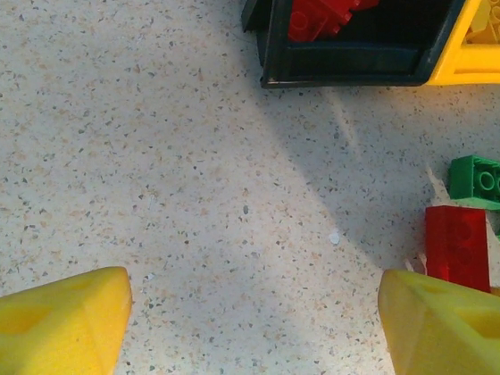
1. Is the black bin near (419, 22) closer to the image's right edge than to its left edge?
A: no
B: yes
B
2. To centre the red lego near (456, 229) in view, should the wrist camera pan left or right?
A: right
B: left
A
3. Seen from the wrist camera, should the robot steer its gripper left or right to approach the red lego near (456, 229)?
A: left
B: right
B
